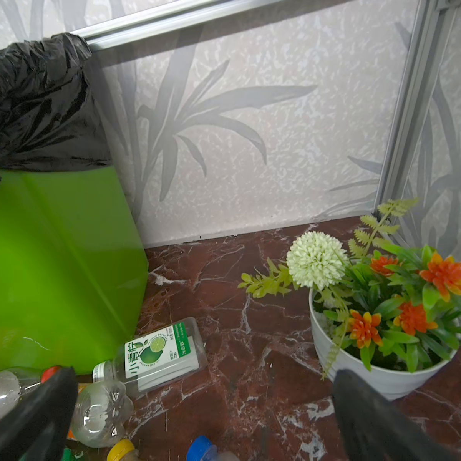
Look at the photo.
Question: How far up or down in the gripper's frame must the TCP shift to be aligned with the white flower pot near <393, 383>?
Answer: 133 millimeters down.

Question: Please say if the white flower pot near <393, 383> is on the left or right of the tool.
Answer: Right.

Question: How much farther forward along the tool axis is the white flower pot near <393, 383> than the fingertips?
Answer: ~89 millimeters.

